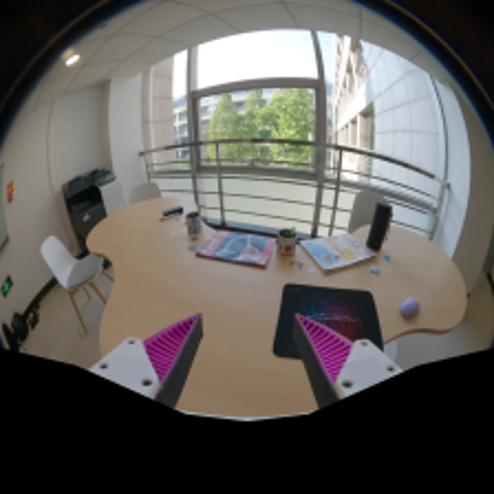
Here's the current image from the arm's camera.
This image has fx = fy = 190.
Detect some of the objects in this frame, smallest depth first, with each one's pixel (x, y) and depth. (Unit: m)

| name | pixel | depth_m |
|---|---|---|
| black mouse pad | [349, 314] | 0.464 |
| black cylindrical bottle | [382, 219] | 0.656 |
| small potted plant | [287, 239] | 0.672 |
| colorful magazine | [331, 252] | 0.710 |
| colorful magazine | [226, 245] | 0.779 |
| gray cup | [192, 221] | 0.846 |
| white chair | [364, 203] | 1.286 |
| white chair | [140, 192] | 1.704 |

